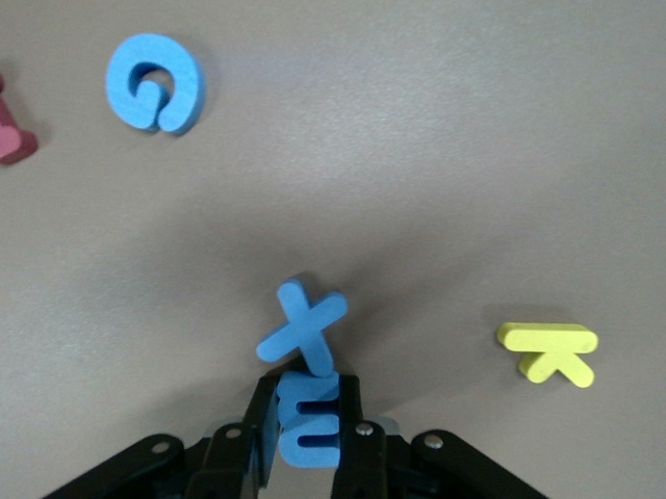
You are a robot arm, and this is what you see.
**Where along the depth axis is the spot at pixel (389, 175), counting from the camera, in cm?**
14.5 centimetres.

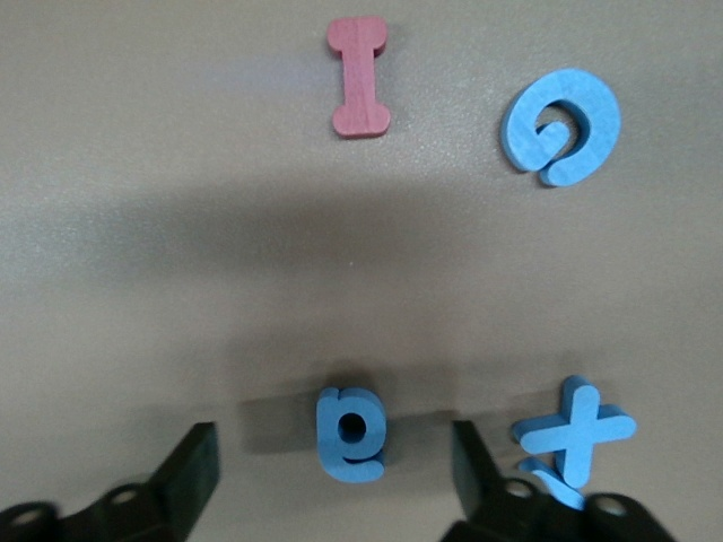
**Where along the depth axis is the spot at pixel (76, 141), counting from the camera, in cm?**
13.9 centimetres.

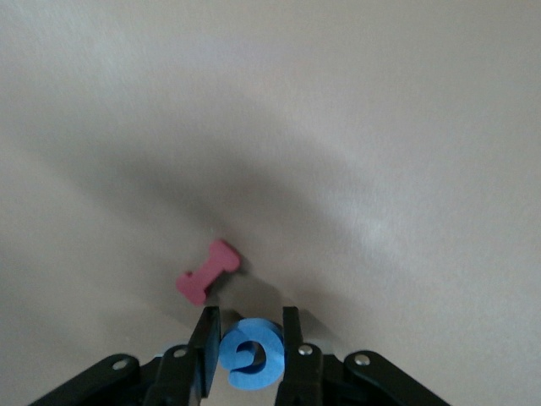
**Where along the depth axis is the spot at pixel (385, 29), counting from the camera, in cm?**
15.1 centimetres.

